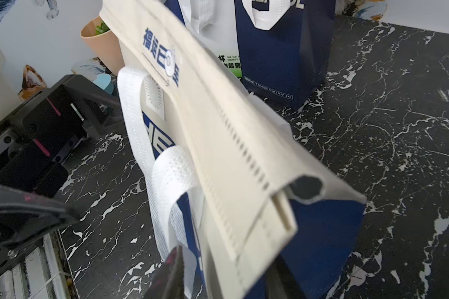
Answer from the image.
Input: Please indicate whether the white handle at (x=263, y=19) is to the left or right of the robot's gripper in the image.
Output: right
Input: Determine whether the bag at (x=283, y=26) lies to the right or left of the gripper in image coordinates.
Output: right
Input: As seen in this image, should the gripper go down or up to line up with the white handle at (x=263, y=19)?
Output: up
